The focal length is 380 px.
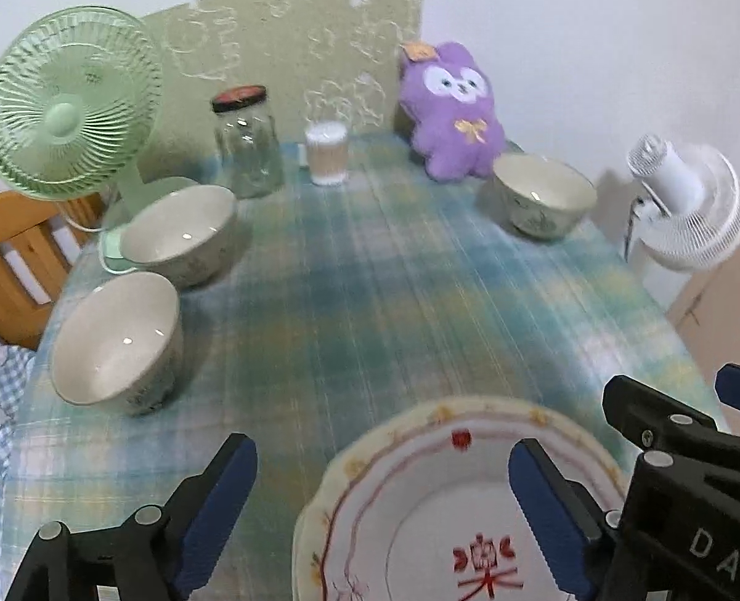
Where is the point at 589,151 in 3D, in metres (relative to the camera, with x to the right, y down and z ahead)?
(0.455, -0.326, 0.656)

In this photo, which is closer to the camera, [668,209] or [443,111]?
[443,111]

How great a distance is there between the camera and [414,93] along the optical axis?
1.520ft

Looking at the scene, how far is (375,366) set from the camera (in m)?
0.30

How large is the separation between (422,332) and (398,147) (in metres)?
0.36

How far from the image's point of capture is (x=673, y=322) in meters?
1.08

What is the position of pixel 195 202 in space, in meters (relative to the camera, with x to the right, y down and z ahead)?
(-0.189, -0.110, 0.374)

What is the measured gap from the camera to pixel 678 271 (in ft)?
1.90

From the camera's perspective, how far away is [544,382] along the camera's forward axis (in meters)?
0.28

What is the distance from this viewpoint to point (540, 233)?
37.9 cm

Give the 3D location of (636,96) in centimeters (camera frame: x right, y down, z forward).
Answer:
(54.3, -44.4, 55.7)

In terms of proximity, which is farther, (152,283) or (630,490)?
(152,283)

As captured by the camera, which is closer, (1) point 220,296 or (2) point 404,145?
(1) point 220,296

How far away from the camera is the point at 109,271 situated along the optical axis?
15.31 inches

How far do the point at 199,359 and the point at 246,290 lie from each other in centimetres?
8.7

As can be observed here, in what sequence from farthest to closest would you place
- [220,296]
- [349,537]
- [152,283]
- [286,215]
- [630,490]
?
[286,215] > [220,296] > [152,283] > [349,537] > [630,490]

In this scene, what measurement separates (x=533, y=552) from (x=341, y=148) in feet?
1.52

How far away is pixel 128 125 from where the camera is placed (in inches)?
11.47

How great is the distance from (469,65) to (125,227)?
52.6 centimetres

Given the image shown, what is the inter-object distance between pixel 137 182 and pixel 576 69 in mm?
731

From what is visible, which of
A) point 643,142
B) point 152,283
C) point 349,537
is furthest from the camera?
point 643,142

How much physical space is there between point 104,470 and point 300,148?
510 millimetres

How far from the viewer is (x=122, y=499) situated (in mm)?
215
